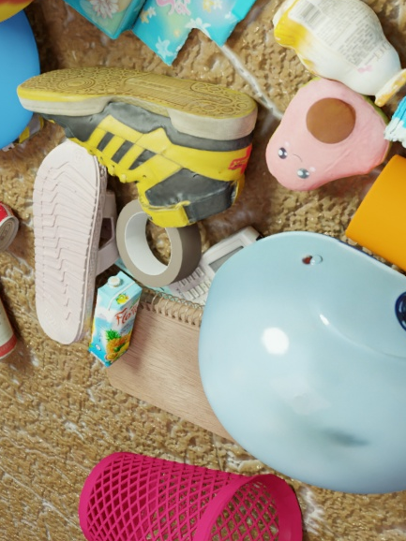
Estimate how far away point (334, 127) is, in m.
0.692
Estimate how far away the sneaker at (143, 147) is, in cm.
81.7
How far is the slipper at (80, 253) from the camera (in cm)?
95.0
